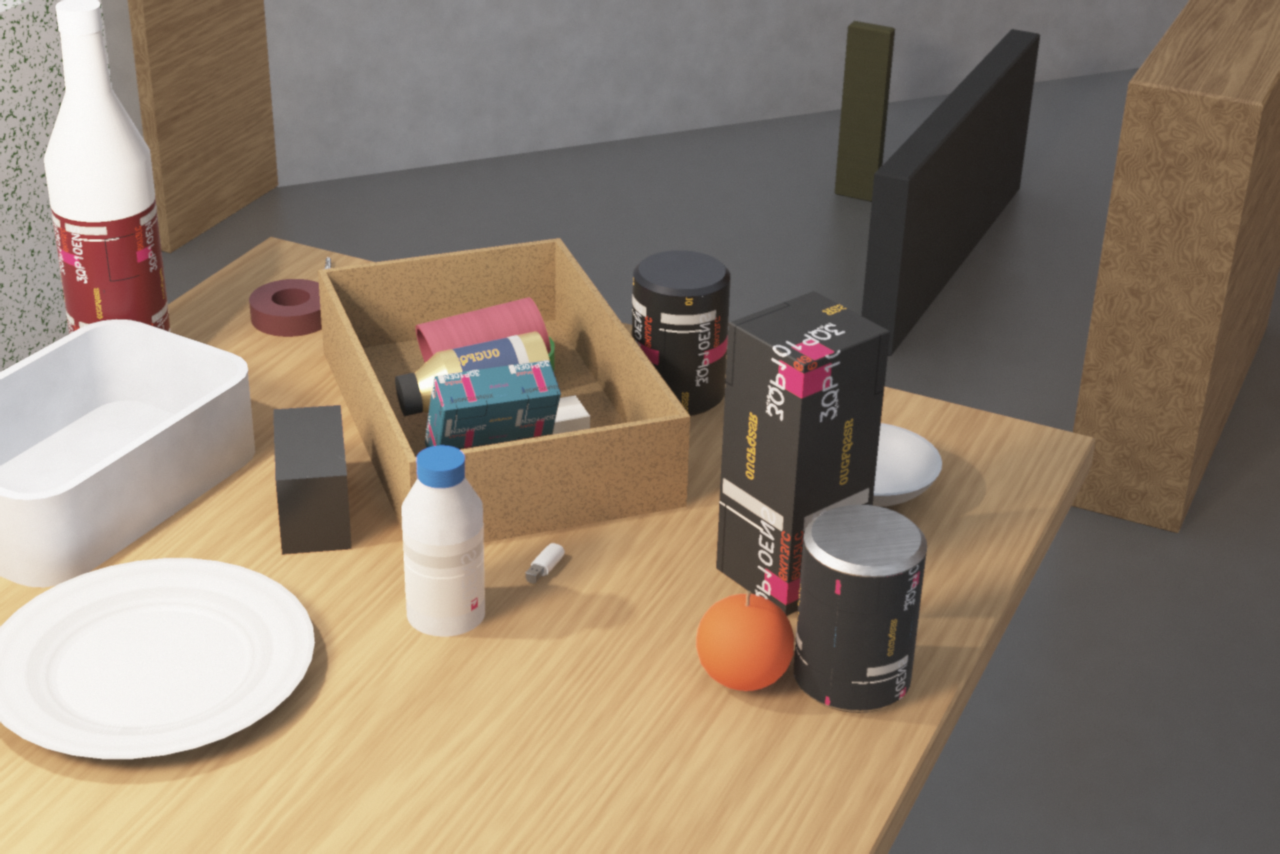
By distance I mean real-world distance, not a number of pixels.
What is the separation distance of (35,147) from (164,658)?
0.657 meters

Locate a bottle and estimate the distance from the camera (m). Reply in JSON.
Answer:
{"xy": [443, 546], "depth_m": 1.222}

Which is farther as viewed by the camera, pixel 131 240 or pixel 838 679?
pixel 131 240

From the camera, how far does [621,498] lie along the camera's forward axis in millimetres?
1372

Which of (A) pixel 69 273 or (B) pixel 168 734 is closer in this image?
(B) pixel 168 734

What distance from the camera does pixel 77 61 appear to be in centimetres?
139.2

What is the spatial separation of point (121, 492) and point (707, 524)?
0.403 metres

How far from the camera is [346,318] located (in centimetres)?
147.0

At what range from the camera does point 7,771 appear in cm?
113.8

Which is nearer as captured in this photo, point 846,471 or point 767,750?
point 767,750

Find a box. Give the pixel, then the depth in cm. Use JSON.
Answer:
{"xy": [492, 406], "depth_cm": 133.3}

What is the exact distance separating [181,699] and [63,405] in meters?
0.354

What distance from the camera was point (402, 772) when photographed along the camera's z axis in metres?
1.145

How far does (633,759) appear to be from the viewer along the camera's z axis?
1.160 metres

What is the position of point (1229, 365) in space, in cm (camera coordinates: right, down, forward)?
(96.0, -10.0, 317.5)

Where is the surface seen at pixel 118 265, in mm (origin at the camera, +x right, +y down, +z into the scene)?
(-388, -120, 1453)

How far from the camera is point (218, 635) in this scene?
1247mm

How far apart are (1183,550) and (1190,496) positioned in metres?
0.112

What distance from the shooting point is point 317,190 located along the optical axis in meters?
4.122
